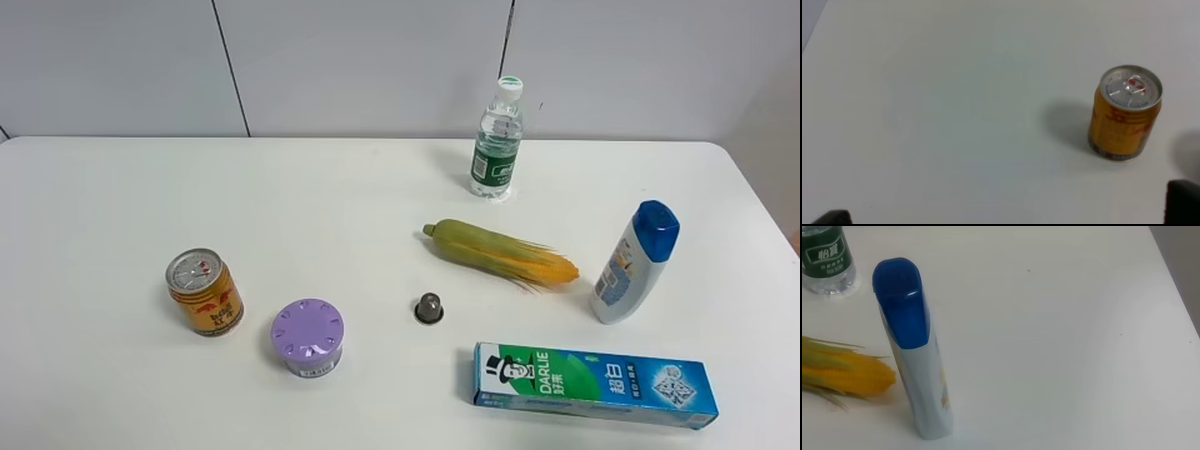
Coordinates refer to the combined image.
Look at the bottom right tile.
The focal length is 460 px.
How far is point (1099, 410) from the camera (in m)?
0.46
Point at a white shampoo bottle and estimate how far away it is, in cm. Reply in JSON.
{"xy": [918, 367], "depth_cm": 34.2}
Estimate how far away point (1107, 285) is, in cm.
57.6
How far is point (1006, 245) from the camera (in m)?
0.62
